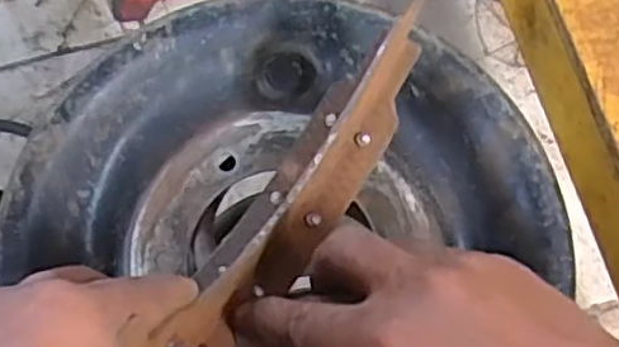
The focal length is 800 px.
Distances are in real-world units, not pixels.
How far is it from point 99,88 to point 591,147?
0.375 meters

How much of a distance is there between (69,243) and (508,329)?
22.2 centimetres

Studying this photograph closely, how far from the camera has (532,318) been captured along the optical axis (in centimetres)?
27.6

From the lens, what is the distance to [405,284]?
0.955 feet

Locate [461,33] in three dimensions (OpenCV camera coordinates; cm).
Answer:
(15.2, -14.0, 81.9)

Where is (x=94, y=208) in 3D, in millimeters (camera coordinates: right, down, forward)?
(-109, 18, 399)

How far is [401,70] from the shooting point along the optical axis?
1.243 ft

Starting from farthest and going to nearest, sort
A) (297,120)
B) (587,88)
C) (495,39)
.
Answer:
(495,39), (587,88), (297,120)

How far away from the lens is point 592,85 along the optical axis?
0.598 metres

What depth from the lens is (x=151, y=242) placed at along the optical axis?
38.2 cm

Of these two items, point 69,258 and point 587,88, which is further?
point 587,88

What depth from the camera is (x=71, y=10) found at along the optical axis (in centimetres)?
79.2

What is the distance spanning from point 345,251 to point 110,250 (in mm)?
148

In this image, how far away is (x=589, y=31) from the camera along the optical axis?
619 millimetres

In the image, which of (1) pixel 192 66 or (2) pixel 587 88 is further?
(2) pixel 587 88

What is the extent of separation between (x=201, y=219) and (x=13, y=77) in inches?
17.68

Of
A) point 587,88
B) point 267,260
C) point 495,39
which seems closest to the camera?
point 267,260

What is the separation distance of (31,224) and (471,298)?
8.49 inches

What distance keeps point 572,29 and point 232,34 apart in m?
0.319

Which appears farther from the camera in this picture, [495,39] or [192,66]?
[495,39]

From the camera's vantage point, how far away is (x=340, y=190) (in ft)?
1.264

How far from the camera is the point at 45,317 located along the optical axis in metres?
0.205

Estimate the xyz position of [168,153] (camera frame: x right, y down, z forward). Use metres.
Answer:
(-0.073, -0.010, 0.409)
